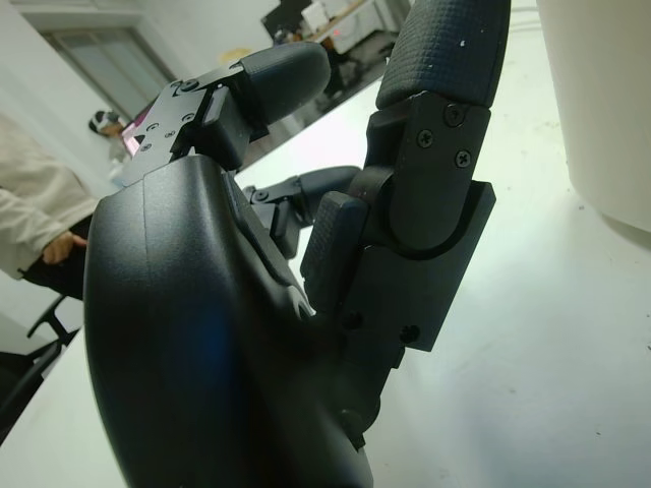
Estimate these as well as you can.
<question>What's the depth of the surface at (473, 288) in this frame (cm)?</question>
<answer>Roughly 15.0 centimetres.</answer>
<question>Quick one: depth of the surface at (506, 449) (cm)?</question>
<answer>The camera is 9.9 centimetres from the surface at (506, 449).</answer>
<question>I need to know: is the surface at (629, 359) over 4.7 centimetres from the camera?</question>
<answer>yes</answer>
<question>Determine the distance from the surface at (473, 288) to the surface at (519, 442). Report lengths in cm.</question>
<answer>Around 6.8 centimetres, point to point.</answer>
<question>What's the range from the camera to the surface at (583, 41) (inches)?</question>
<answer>Estimated at 3.5 inches.</answer>
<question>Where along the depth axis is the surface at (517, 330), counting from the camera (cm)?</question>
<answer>That's 12.4 centimetres.</answer>
